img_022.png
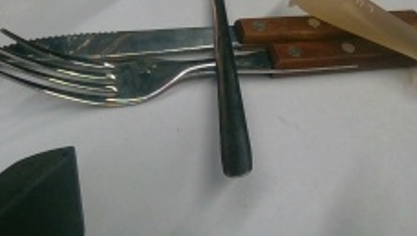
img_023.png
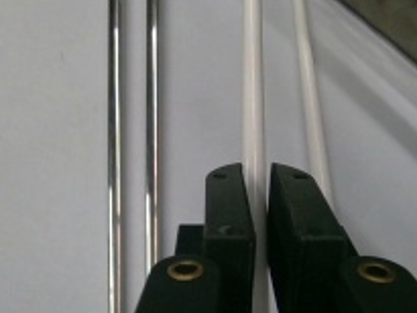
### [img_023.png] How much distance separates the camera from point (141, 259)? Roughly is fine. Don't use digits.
fifteen centimetres

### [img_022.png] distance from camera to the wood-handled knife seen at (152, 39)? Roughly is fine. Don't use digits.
eighteen centimetres

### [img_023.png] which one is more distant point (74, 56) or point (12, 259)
point (74, 56)

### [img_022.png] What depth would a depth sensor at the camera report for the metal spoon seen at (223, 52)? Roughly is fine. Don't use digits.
seventeen centimetres

